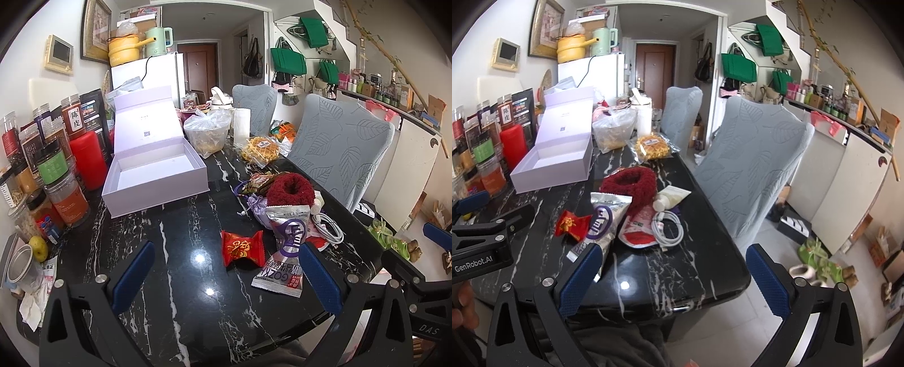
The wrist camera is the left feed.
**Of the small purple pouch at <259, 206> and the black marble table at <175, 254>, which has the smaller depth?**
the black marble table

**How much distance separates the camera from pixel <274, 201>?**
24.1 cm

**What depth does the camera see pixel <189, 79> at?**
330.9 cm

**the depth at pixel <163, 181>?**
31.4 cm

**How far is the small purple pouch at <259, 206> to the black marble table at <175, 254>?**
15.6 cm

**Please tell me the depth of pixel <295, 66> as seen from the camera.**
149.6 cm

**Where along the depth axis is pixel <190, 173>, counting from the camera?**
33.0 cm

